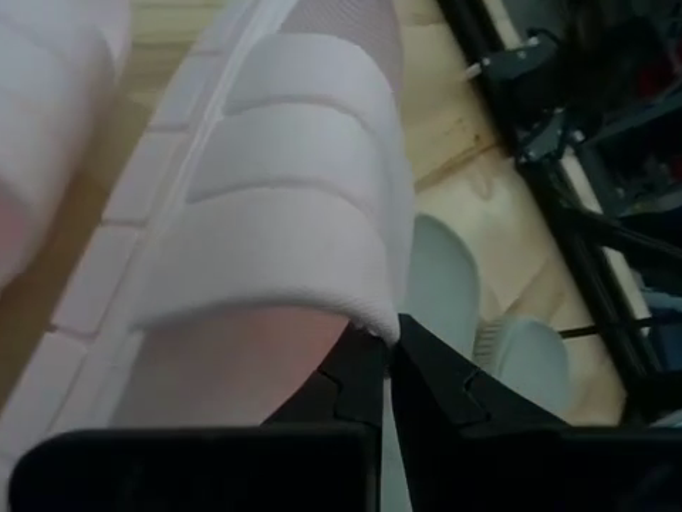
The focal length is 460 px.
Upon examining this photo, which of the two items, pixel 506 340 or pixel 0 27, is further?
pixel 506 340

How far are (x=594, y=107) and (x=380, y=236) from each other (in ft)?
1.57

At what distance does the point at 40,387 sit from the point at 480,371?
0.08m

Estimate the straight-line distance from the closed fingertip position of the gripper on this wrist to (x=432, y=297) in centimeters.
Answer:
13.2

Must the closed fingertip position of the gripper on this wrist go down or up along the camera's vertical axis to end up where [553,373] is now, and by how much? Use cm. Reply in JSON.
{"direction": "down", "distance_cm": 5.4}

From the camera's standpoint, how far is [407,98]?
1.360ft

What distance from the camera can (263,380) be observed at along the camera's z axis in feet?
0.44

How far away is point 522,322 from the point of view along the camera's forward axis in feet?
0.91

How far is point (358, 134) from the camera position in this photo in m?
0.12

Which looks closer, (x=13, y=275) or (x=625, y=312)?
(x=13, y=275)

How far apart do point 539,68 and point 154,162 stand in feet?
1.59

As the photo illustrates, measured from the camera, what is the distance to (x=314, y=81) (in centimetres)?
11.6

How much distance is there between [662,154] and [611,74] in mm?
2633

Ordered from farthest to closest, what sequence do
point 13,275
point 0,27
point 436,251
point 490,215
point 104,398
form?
point 490,215, point 436,251, point 13,275, point 0,27, point 104,398

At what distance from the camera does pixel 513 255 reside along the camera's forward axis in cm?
46.0

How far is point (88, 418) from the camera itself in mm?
85

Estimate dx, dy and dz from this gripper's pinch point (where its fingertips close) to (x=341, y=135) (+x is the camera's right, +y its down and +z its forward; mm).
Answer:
(-10, -50, 5)

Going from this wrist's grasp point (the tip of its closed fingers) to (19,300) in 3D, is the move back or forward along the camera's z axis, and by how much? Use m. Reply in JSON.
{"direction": "forward", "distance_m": 0.068}

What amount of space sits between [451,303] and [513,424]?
18.7cm

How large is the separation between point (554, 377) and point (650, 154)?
2.88 metres

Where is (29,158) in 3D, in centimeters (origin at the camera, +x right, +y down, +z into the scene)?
(-7.5, -2.3, 11.0)

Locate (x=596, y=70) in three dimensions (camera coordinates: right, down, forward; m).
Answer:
(0.251, -0.183, 0.452)

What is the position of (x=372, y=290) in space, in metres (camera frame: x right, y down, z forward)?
(0.007, 0.007, 0.095)

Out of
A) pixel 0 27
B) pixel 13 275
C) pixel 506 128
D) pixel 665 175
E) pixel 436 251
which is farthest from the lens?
pixel 665 175

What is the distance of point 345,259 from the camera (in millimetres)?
95

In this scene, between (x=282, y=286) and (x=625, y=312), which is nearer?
(x=282, y=286)

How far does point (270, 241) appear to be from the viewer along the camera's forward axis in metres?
0.10
